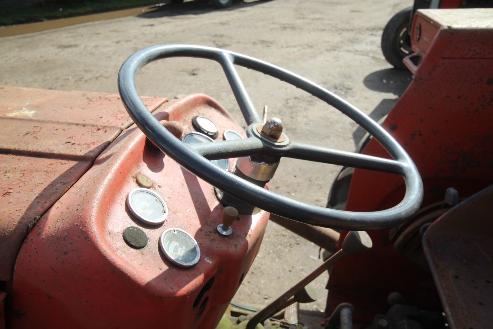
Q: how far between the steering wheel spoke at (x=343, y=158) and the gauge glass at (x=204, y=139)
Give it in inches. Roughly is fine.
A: 10 in.
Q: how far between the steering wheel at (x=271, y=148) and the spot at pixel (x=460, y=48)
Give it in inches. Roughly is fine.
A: 17 in.
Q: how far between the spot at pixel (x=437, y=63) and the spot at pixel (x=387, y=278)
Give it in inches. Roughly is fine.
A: 17 in.
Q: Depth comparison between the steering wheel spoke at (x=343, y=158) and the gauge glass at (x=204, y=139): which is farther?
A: The gauge glass.
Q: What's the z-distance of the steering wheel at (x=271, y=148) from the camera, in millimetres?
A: 785 mm.
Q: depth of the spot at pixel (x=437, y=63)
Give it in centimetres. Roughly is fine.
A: 101 cm.
